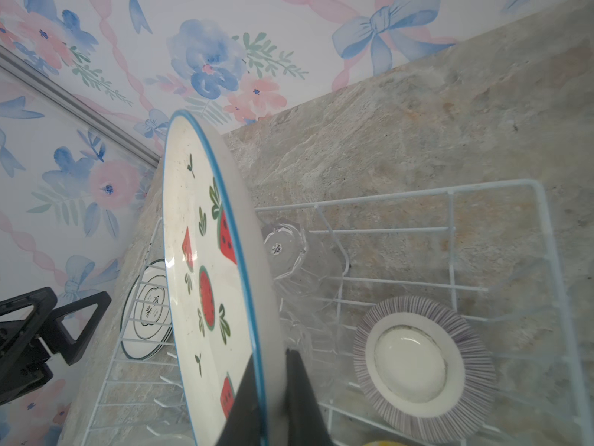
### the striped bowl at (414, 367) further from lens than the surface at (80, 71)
No.

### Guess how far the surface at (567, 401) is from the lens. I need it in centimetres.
21.7 centimetres.

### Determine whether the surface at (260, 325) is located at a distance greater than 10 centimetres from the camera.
No.

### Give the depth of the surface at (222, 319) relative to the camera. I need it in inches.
5.4 inches.

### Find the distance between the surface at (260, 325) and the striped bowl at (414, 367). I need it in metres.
0.179 metres.

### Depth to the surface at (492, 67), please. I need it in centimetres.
34.8 centimetres.

